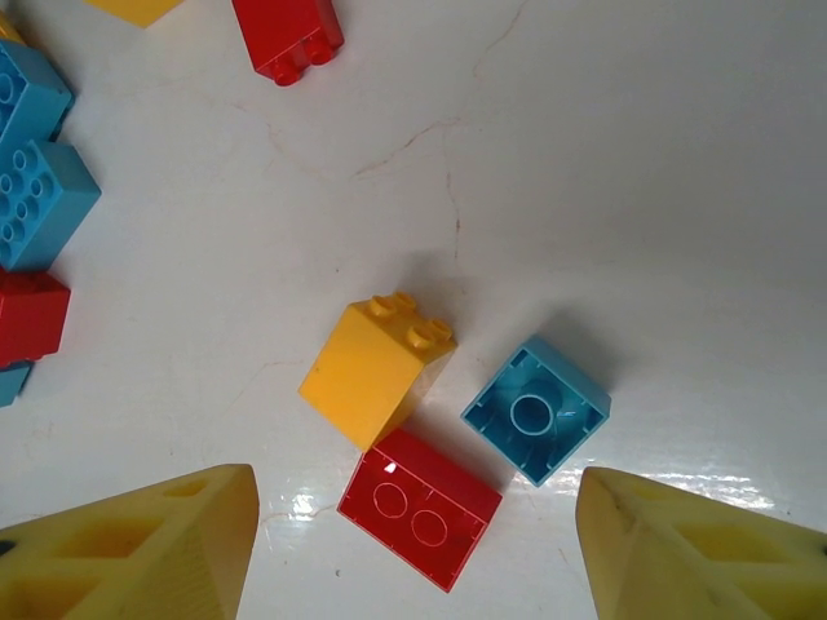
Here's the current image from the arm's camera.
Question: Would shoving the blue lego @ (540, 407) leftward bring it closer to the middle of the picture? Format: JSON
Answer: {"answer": "yes"}

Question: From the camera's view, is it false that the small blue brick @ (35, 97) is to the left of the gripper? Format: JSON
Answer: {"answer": "no"}

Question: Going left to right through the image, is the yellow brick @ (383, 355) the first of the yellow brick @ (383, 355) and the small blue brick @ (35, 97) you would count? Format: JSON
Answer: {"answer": "no"}

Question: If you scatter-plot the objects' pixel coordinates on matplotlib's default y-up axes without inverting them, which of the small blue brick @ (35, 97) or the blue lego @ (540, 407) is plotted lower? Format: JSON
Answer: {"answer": "the small blue brick"}

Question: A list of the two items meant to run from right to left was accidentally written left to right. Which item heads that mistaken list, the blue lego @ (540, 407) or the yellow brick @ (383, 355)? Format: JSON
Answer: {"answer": "the yellow brick"}

